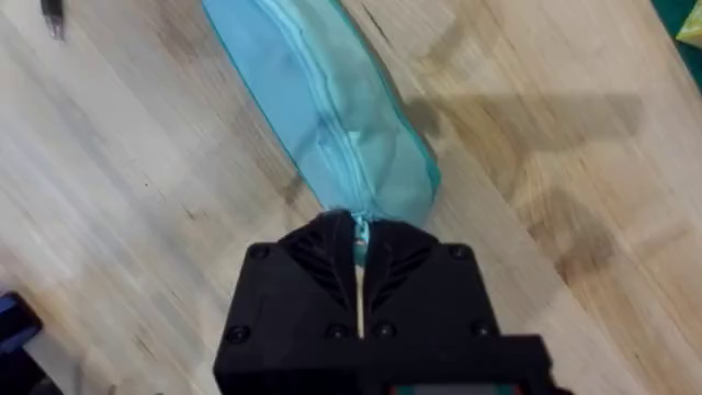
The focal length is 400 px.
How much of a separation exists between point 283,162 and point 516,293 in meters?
0.205

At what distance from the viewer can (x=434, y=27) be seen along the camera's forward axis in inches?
10.81

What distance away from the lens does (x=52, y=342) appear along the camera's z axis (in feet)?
1.265

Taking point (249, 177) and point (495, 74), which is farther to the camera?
point (249, 177)

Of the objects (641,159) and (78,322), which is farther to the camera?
(78,322)

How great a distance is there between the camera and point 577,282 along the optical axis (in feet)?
0.975

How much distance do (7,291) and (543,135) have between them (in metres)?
0.490

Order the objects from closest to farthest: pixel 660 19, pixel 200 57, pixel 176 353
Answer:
pixel 660 19
pixel 200 57
pixel 176 353

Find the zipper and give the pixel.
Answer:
(319,110)

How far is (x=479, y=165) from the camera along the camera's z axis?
0.290 m

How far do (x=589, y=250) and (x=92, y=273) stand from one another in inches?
16.29

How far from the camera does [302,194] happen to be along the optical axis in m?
0.315

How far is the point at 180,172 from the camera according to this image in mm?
327

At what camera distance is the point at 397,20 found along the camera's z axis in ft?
0.909

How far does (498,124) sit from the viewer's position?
11.10 inches

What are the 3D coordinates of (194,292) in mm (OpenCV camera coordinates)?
(-140, 88, 349)

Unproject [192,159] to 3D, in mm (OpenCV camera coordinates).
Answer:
(-131, -26, 322)

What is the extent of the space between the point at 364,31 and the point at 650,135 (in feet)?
0.677
